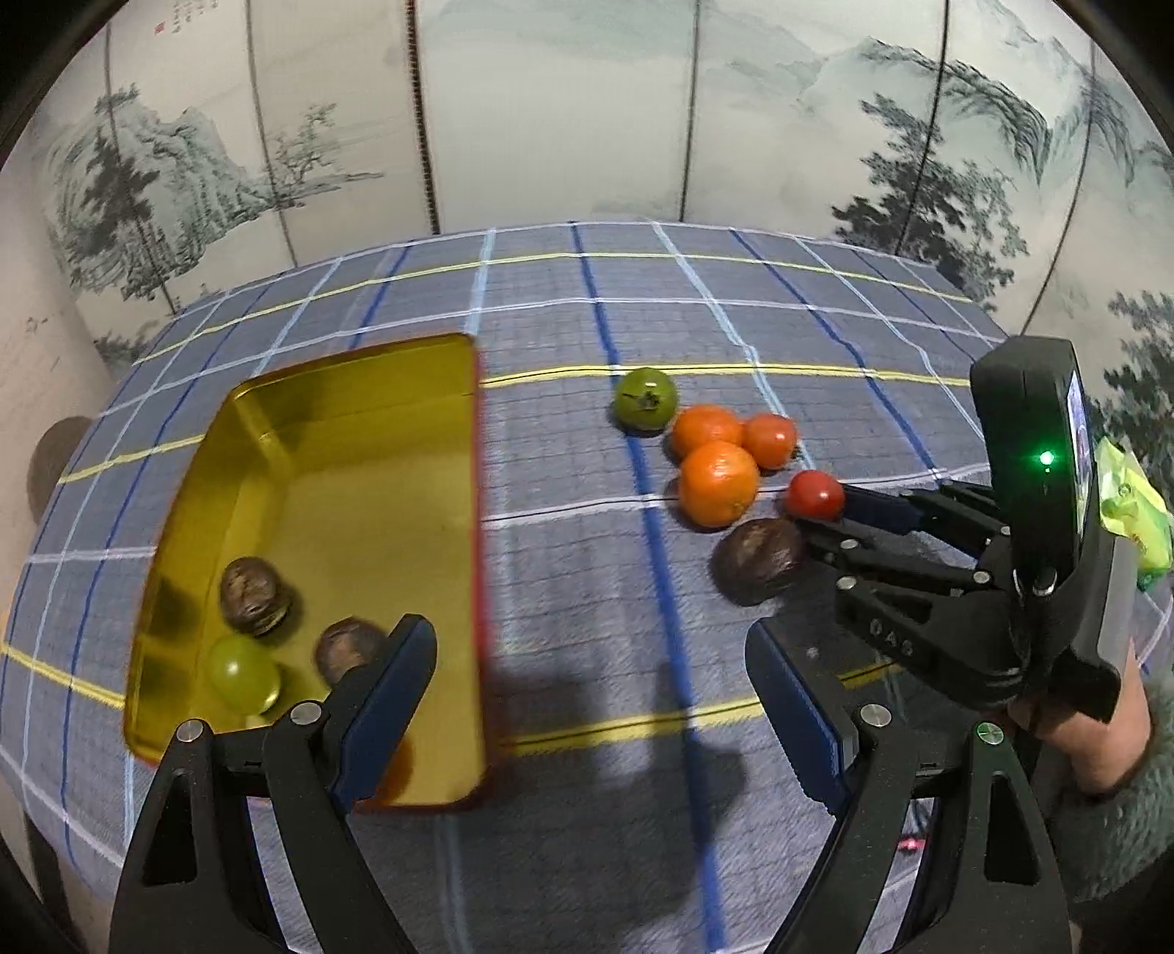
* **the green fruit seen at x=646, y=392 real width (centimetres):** 3.5
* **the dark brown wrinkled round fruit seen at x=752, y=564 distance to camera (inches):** 7.2
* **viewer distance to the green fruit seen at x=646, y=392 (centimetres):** 23.7
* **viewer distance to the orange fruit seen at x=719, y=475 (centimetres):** 19.5
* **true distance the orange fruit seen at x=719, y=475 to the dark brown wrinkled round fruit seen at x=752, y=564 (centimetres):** 4.2
